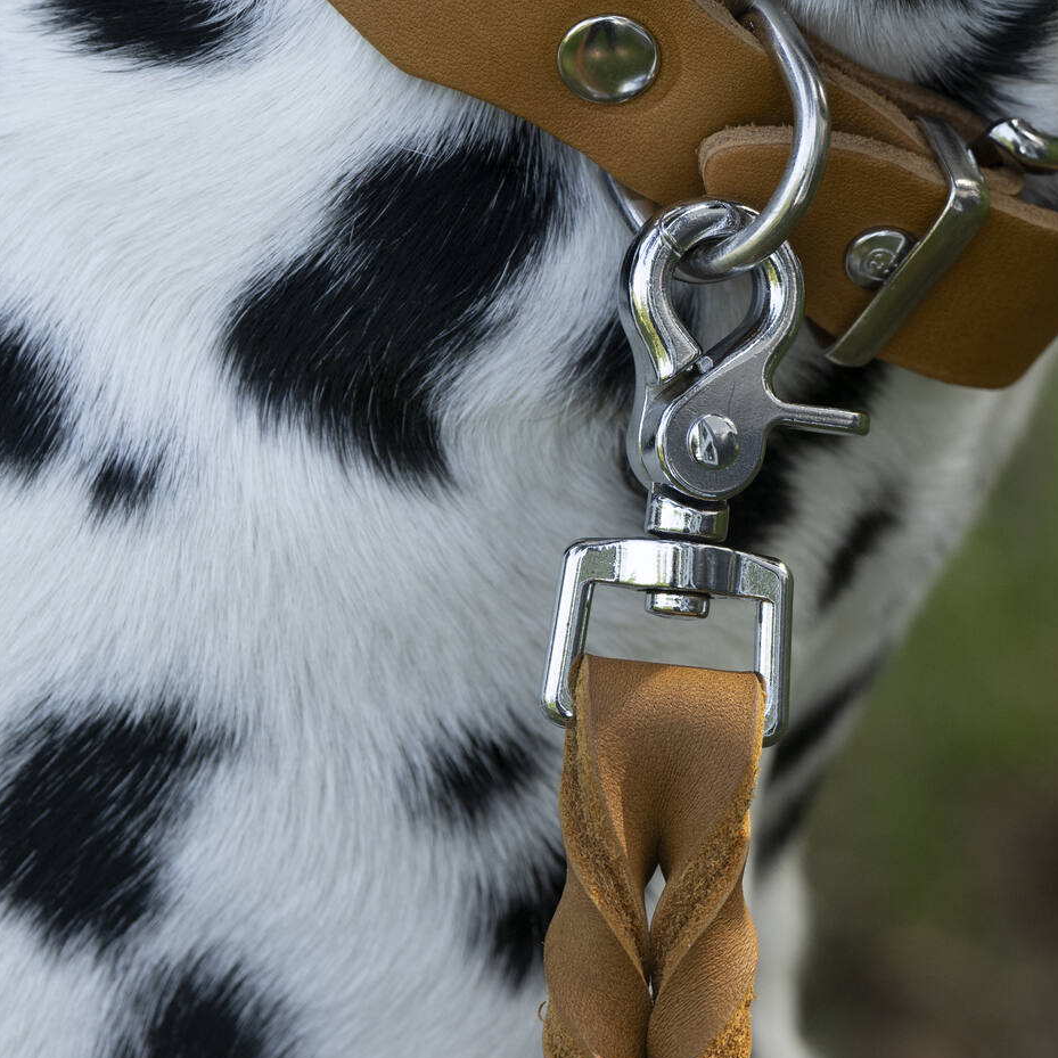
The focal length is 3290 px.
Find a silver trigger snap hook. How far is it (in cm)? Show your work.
Pixel: (713, 383)
Edge pixels: (698, 199), (722, 506)
Span in pixels = sqrt((722 - 698)^2 + (506 - 199)^2) = 308 px
Physical span ≈ 3.8 cm
Depth = focal length * physical span / span in pixels = 3290 * 3.8 / 308 = 40.6 cm
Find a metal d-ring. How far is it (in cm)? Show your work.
Pixel: (795, 167)
Edge pixels: (748, 270), (792, 19)
Span in pixels = sqrt((792 - 748)^2 + (270 - 19)^2) = 255 px
Physical span ≈ 3.1 cm
Depth = focal length * physical span / span in pixels = 3290 * 3.1 / 255 = 40.0 cm
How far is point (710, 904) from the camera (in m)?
0.41
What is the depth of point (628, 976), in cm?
41.2
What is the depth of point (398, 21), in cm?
40.7
